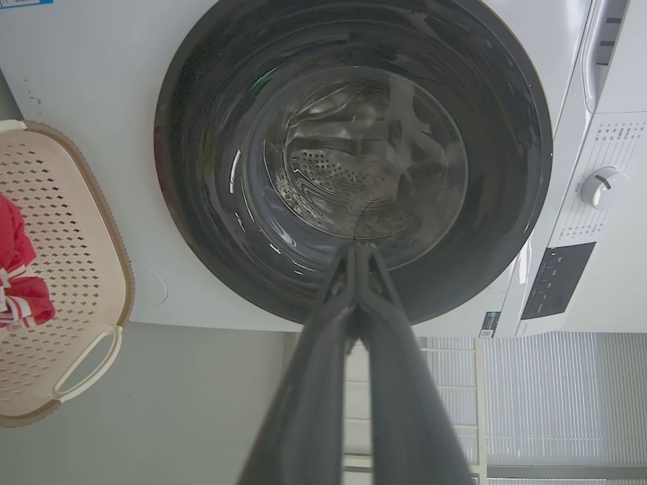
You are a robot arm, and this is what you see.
need distance the dial near (598, 188) to the spot at pixel (275, 27) 43.4 centimetres
checking depth order, the spot at pixel (260, 353) or the dial near (598, 188) nearer the camera? the dial near (598, 188)
i need the depth for the door near (204, 168) 44.5 centimetres
Depth-wise, the spot at pixel (383, 56) or the spot at pixel (294, 227): which comes first? the spot at pixel (383, 56)
The spot at pixel (539, 141) or the spot at pixel (17, 291): which one is nearer the camera? the spot at pixel (539, 141)
